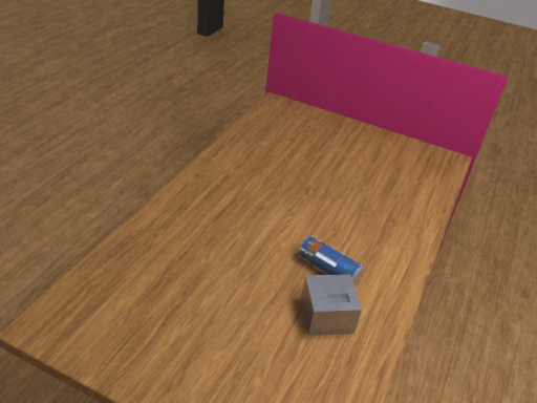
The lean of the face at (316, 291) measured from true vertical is 89 degrees.
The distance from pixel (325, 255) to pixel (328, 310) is 16cm.
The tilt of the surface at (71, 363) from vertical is 90 degrees.
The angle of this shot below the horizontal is 39 degrees.
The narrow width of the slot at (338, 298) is 2cm.
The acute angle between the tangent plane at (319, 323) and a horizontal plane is 90 degrees.
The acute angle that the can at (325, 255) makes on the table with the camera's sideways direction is 39 degrees.
